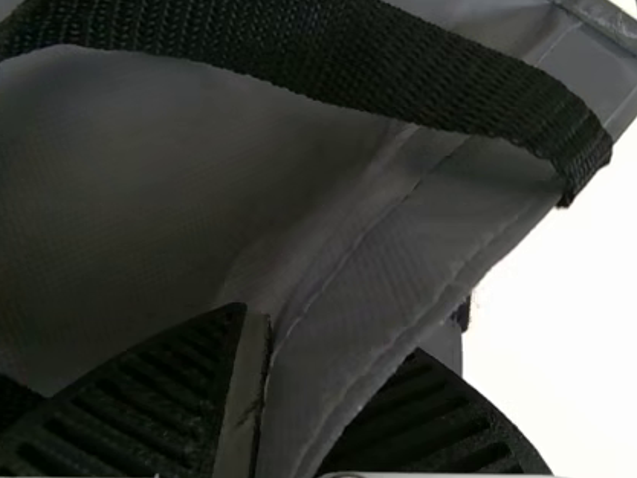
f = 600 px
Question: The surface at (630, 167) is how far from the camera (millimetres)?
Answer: 486

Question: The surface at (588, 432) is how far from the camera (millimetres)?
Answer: 416

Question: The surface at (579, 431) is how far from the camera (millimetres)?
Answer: 412

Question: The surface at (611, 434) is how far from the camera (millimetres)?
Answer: 426

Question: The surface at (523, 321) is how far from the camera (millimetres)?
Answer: 404

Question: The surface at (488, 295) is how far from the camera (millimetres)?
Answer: 392

